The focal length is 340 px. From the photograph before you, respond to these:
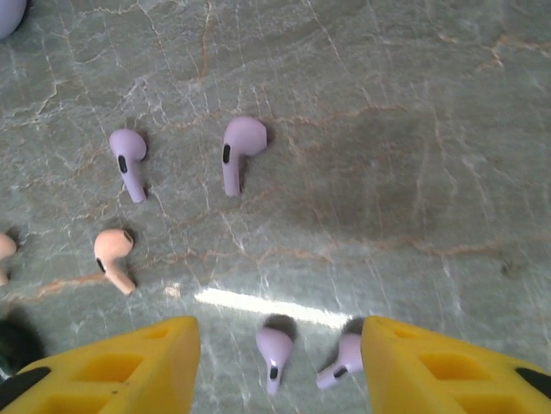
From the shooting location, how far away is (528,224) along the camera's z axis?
117 millimetres

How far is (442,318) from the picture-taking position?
0.130 metres

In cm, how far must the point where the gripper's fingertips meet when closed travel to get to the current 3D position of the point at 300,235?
5.2

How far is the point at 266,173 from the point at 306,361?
84 mm

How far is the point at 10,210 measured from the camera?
18.1 centimetres

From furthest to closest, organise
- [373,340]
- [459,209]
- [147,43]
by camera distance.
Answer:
[147,43] → [459,209] → [373,340]

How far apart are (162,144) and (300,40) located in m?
0.074

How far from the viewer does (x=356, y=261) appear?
0.135 metres

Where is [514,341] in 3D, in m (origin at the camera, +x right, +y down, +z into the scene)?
(0.088, 0.051, 0.124)

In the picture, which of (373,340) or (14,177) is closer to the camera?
(373,340)

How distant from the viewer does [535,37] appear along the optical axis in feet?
0.353

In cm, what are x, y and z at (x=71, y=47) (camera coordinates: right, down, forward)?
(-9.6, -7.2, 15.4)

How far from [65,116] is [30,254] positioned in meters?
0.080

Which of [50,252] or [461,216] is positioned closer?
[461,216]

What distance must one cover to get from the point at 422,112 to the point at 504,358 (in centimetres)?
8.3

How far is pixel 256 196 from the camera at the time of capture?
0.466 feet

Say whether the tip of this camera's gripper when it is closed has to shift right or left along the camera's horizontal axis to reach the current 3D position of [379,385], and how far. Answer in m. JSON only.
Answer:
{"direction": "right", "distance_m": 0.023}

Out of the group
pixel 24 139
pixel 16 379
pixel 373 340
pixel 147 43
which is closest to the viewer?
pixel 16 379

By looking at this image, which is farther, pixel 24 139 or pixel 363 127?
pixel 24 139

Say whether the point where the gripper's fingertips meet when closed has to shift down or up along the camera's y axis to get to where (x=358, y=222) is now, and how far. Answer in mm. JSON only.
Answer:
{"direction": "up", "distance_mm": 28}

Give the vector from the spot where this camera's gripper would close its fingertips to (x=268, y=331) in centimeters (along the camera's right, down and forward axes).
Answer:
(-0.5, 1.9, 5.1)

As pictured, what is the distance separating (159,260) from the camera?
16.0cm

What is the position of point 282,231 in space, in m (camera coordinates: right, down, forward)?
(0.002, 0.011, 0.141)

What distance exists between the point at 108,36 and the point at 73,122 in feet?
0.144

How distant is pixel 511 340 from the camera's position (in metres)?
0.124

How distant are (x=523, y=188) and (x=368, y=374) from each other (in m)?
0.084

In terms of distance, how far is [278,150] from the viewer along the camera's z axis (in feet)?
0.447
